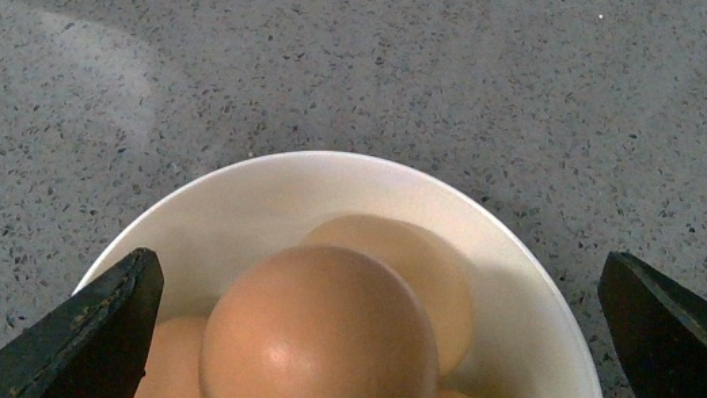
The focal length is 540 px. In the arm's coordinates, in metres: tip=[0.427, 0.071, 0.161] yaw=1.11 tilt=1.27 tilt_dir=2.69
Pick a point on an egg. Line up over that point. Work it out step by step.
Egg: pixel (319, 359)
Spot straight below the gripper: (370, 266)
Offset right in the picture ≈ -0.009 m
Offset up in the picture ≈ -0.021 m
Picture right, in the arm's axes = (cos(yaw), sin(yaw)) = (cos(1.11), sin(1.11)) = (0.445, 0.896)
Picture up, in the arm's axes = (-sin(yaw), cos(yaw)) = (-0.896, 0.445)
Move = offset right × picture right + offset up × picture up = -0.009 × (0.445, 0.896) + (-0.021) × (-0.896, 0.445) = (0.015, -0.017) m
Target = tip + move = (0.427, 0.071) + (0.015, -0.017) = (0.442, 0.054) m
Distance to move = √(0.015² + (-0.017)²) = 0.023 m
Lined up already (within 0.02 m)? 0.023 ≥ 0.02, so no
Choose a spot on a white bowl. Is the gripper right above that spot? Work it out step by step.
White bowl: pixel (531, 368)
Spot straight below the gripper: (370, 266)
Offset right in the picture ≈ 0.039 m
Offset up in the picture ≈ -0.004 m
Picture right, in the arm's axes = (cos(yaw), sin(yaw)) = (cos(1.11), sin(1.11)) = (0.445, 0.896)
Picture up, in the arm's axes = (-sin(yaw), cos(yaw)) = (-0.896, 0.445)
Move = offset right × picture right + offset up × picture up = 0.039 × (0.445, 0.896) + (-0.004) × (-0.896, 0.445) = (0.021, 0.033) m
Target = tip + move = (0.427, 0.071) + (0.021, 0.033) = (0.448, 0.104) m
Distance to move = √(0.021² + 0.033²) = 0.039 m
Lined up (within 0.02 m)? 0.039 ≥ 0.02, so no
